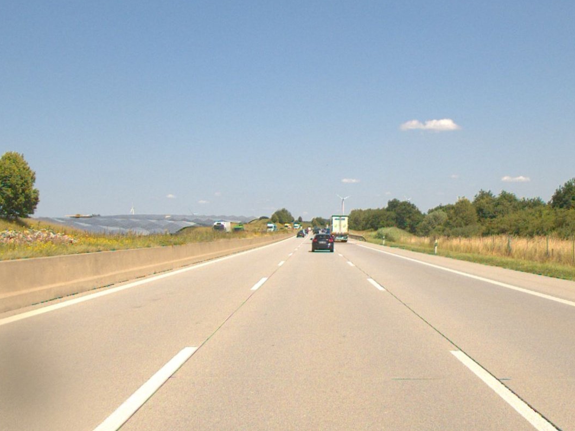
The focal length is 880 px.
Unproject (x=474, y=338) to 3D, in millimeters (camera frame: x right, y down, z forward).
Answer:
(2791, 1743, 12939)

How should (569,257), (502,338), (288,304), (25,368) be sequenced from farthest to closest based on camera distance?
(569,257) > (288,304) > (502,338) > (25,368)

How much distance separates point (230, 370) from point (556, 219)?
6536 centimetres

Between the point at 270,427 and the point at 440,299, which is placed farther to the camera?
the point at 440,299

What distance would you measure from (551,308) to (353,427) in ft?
40.1

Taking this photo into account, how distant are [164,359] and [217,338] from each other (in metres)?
2.14

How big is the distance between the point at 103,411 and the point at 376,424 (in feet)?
7.63

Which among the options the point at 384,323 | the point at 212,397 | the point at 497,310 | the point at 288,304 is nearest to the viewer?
the point at 212,397

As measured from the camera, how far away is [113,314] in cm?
1650

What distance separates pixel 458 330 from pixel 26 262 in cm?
933

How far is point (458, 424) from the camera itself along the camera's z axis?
7044mm

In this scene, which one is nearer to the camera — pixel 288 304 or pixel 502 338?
pixel 502 338

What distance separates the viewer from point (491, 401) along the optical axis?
8083mm

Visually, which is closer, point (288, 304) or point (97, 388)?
point (97, 388)

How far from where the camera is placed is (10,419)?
23.8 ft

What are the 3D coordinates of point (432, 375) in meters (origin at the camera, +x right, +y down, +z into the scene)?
(1.58, 1.66, 9.45)

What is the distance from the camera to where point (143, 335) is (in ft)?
43.1

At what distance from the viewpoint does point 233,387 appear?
8.72 metres

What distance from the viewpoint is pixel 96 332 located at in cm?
1357

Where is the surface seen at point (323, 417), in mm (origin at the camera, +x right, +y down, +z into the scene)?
(305, 1634, 7412)

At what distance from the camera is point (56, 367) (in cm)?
1005

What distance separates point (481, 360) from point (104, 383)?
179 inches

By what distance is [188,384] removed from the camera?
350 inches
